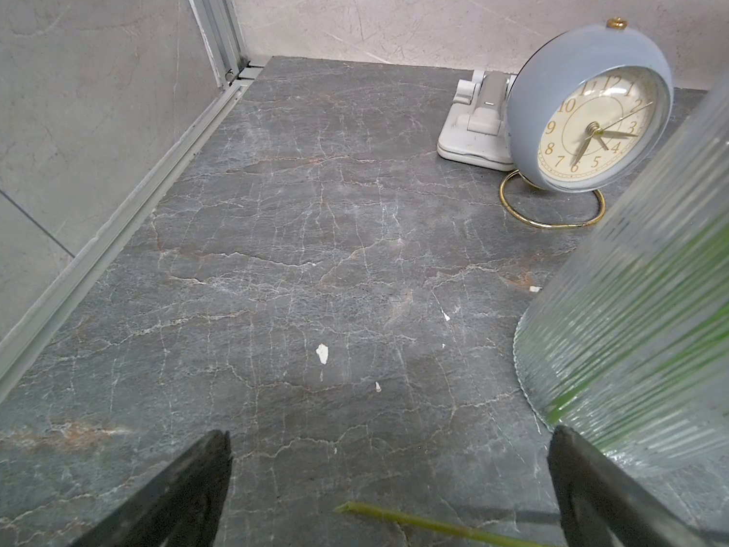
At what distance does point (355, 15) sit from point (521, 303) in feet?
1.19

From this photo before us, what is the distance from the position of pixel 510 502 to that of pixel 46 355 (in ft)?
0.79

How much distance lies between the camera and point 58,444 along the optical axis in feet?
0.53

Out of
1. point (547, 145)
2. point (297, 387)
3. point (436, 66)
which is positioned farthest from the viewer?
point (436, 66)

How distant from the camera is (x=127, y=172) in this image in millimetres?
326

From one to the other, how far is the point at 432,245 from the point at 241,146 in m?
0.19

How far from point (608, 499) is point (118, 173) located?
1.306ft

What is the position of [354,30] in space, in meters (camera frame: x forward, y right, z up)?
(0.382, -0.010, 0.269)

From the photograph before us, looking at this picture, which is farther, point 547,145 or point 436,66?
point 436,66

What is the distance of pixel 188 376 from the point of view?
17.5 centimetres

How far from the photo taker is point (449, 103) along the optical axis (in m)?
0.32

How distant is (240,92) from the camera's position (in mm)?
344

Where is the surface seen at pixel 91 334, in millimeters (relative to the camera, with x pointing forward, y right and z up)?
(193, -150, -31)

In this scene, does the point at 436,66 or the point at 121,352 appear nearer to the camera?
the point at 121,352

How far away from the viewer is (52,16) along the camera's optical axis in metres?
0.25

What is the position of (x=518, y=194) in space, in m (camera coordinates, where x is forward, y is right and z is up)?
(0.237, 0.118, 0.056)

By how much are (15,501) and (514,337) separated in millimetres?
237

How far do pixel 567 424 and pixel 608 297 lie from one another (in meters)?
0.06

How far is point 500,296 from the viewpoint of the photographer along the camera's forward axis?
0.19 metres

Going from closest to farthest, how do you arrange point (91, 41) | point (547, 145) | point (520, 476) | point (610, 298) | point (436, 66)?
1. point (610, 298)
2. point (520, 476)
3. point (547, 145)
4. point (91, 41)
5. point (436, 66)

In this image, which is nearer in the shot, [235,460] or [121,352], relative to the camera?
[235,460]

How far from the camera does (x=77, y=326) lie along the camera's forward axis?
196 mm

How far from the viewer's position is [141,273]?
8.48 inches
